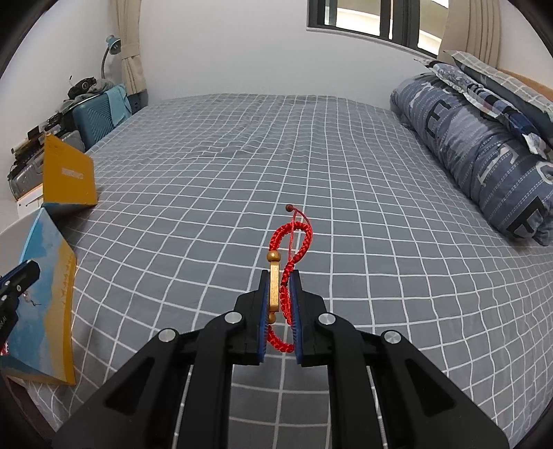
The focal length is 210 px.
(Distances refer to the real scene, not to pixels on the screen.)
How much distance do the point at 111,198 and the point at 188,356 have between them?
49.6 cm

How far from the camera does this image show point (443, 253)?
28.5 centimetres

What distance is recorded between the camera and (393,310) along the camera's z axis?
0.721 feet

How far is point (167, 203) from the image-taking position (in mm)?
366

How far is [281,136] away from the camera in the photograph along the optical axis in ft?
2.101

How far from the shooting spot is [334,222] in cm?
34.0

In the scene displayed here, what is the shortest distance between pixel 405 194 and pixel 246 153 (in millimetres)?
415

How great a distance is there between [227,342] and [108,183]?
0.603m

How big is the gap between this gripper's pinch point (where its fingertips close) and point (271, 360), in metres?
0.110

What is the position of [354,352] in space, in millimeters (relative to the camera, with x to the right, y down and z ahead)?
(22, 40, 55)

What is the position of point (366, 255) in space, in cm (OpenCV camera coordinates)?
(11.9, 4.3, 28.7)

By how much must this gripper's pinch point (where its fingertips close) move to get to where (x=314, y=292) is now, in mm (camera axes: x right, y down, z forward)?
(36, 43, 112)

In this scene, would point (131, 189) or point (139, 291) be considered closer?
point (139, 291)

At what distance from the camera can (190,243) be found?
290mm

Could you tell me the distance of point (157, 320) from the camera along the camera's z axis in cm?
19.6

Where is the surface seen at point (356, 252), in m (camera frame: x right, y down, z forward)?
(0.105, 0.040, 0.290)

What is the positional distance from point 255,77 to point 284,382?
3.787ft

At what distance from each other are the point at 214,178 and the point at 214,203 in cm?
9.9

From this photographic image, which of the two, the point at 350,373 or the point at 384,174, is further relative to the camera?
the point at 384,174

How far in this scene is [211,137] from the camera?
63.0cm

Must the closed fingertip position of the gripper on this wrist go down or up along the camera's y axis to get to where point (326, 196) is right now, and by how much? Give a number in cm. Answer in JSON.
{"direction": "up", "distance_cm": 9.2}

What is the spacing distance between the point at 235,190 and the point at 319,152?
290 mm

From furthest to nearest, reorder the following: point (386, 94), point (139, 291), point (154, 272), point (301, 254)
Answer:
point (386, 94)
point (154, 272)
point (139, 291)
point (301, 254)

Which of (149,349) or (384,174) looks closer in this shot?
(149,349)

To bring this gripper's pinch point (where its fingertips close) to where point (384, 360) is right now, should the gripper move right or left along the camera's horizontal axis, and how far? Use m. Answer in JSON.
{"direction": "right", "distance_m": 0.032}

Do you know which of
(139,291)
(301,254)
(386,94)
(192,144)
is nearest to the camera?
(301,254)

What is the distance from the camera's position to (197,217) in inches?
13.26
